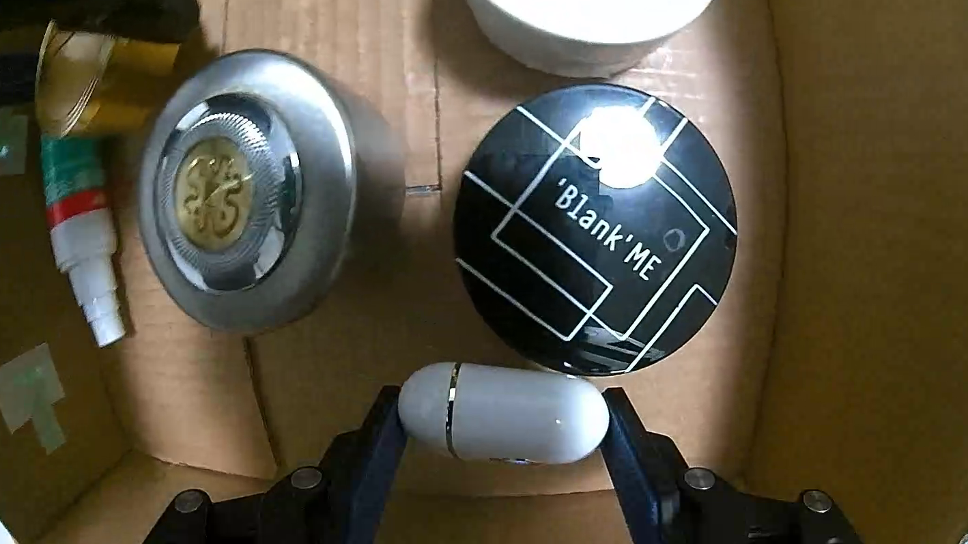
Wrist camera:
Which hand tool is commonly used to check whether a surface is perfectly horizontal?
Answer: A spirit level
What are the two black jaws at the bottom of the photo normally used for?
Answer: They are normally used for grasping and holding objects.
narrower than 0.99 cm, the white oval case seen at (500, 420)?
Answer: no
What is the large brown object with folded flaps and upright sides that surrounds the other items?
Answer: A cardboard box
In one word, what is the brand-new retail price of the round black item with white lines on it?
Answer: Unknown
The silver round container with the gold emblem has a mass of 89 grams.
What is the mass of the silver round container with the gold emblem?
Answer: The silver round container has a mass of 89 grams.
